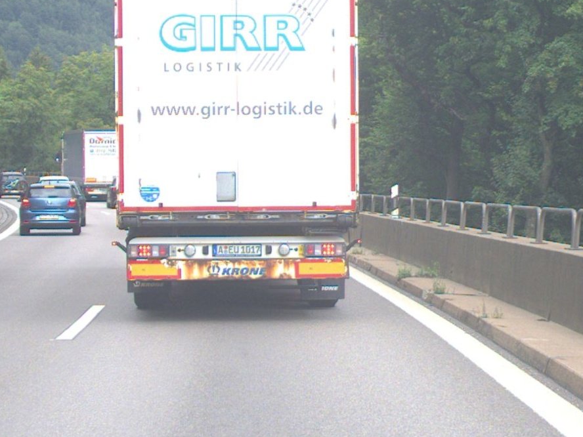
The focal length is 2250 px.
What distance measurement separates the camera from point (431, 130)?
7853cm

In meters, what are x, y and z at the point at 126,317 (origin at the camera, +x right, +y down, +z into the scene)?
(-1.82, 1.09, 24.73)

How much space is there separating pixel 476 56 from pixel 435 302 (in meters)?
36.9

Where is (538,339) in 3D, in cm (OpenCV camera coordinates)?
(213, 104, 1938)

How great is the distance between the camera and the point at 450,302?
2707cm

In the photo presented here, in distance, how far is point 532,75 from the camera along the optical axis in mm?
59138

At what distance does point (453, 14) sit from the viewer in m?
73.6

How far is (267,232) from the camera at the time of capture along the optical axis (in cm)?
2676

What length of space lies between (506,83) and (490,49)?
2.32 m

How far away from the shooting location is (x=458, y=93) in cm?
7597

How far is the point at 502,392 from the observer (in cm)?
1597

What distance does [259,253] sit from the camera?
23.3m

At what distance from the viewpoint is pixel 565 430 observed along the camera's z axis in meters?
13.5

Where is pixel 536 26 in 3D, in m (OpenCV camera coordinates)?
(5.94, -4.62, 54.54)

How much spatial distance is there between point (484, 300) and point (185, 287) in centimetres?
338
